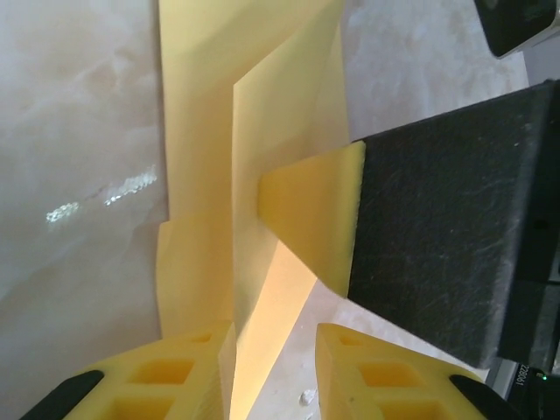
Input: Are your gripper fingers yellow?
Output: Yes, the gripper fingers are yellow.
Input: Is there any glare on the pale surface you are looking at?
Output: Yes, there are small bright reflections on the left side of the surface.
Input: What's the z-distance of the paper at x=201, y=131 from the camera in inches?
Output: About 4.5in
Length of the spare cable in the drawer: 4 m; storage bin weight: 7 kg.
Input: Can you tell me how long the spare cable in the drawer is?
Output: The spare cable in the drawer is 4 m long.
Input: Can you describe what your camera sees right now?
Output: Two yellow gripper fingers with dark parts reach in from the bottom of the view. Beyond them, folded yellow paper-like material lies on a pale, mottled surface, and a dark block-like object with a yellow tapered end sits against it on the right. Parts of other dark objects show at the right edge.
